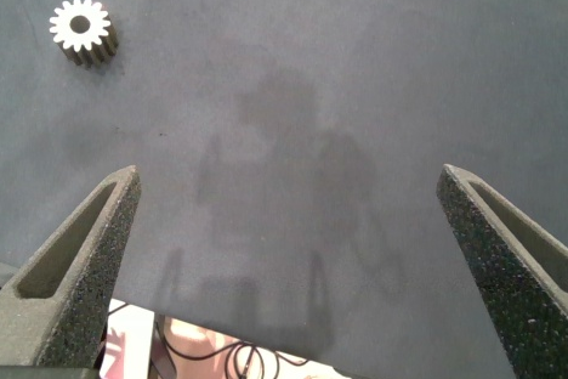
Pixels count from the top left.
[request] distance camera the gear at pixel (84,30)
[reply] Somewhere near 0.291 metres.
